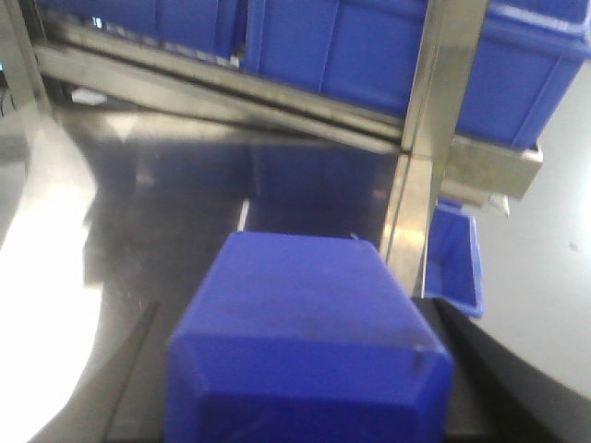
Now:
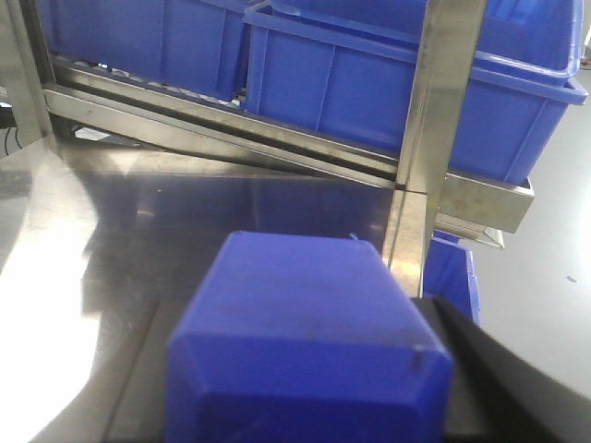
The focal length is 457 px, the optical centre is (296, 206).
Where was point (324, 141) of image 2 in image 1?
[326, 104]
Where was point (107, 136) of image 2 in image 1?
[104, 99]
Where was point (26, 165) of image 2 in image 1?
[20, 129]
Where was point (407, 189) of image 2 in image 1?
[412, 155]
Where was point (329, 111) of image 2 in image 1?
[332, 71]
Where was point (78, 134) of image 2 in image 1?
[75, 98]
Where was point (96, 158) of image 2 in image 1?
[92, 121]
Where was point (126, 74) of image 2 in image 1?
[121, 31]
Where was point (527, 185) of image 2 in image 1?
[536, 150]
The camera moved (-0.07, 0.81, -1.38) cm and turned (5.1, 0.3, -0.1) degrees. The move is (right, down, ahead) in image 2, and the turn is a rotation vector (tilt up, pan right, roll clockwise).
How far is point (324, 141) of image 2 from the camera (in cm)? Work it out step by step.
Same point in image 1: (326, 104)
Lens distortion: small
With the camera's turn undone = (326, 104) rotated by (-5.1, -0.3, 0.1) degrees = (323, 146)
Parallax in y = 146 - 141 = 5 px, too small to triangulate
Depth: about 69.4 cm
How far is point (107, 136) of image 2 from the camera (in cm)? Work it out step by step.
Same point in image 1: (104, 99)
Lens distortion: small
With the camera's turn undone = (104, 99) rotated by (-5.1, -0.3, 0.1) degrees = (105, 141)
Parallax in y = 141 - 136 = 5 px, too small to triangulate
Depth: about 75.5 cm
